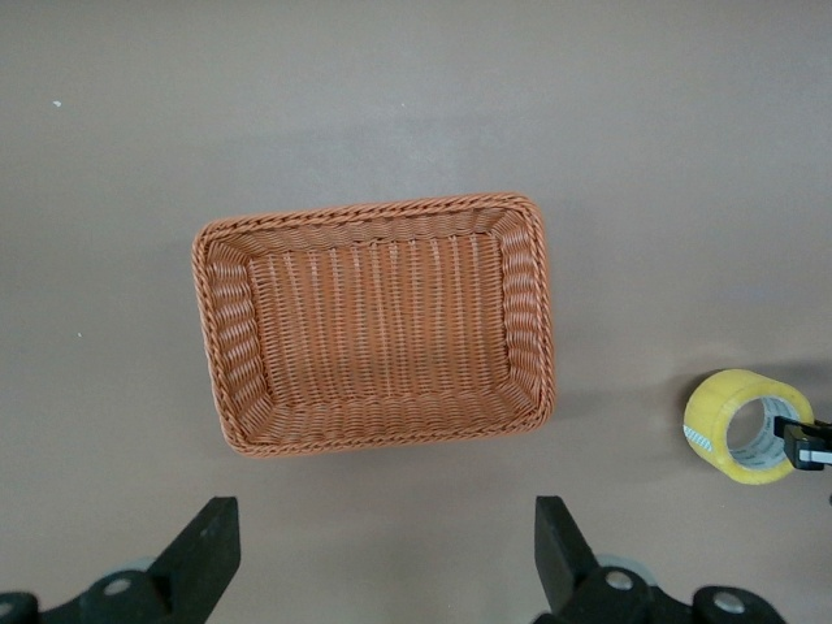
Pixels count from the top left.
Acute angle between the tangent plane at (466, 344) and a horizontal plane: 0°
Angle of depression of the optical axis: 81°
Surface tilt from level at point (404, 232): 58°
